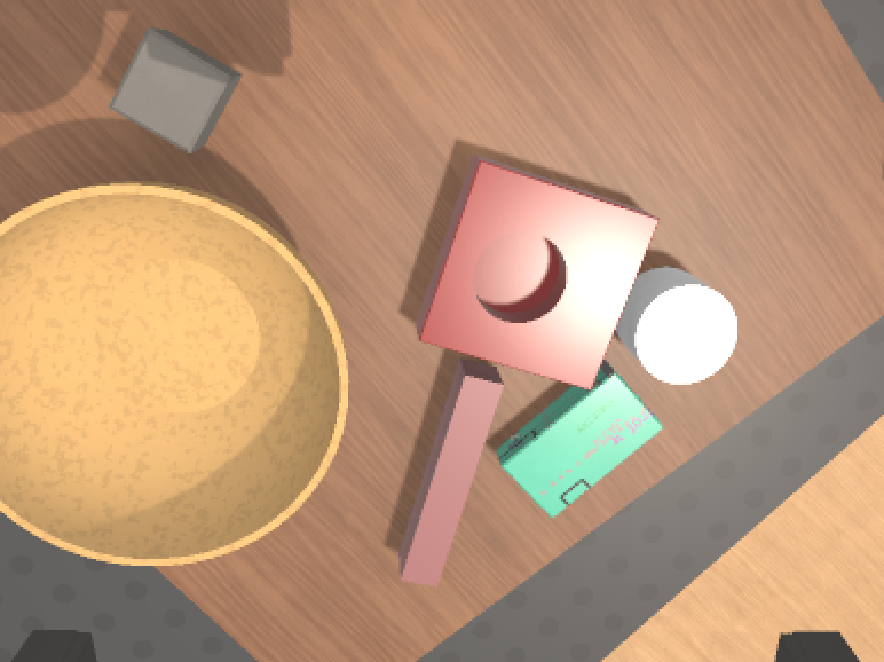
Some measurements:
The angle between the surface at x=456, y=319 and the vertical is 90 deg.
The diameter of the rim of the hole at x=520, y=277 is 3.5 centimeters.
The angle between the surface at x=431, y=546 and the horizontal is 0 deg.
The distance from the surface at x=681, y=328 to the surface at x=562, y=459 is 7.1 centimeters.
